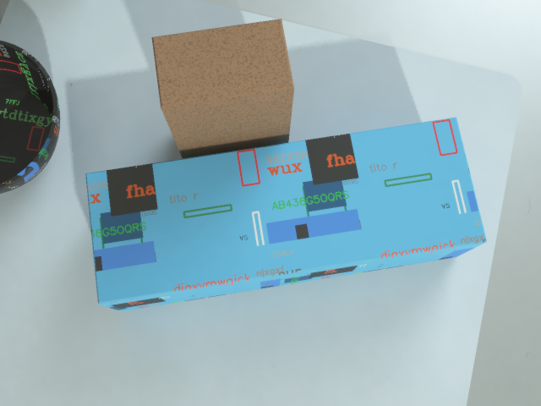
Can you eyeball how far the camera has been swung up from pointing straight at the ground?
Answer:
14°.
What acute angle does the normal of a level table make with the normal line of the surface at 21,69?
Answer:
71°.
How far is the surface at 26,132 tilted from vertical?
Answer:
90°.
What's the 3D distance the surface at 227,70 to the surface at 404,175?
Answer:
11.4 cm.
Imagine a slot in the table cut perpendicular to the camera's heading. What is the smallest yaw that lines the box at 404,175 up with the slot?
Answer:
9°.
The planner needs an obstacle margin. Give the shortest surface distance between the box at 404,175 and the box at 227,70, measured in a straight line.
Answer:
0.6 cm.
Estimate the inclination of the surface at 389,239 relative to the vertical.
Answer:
90°.
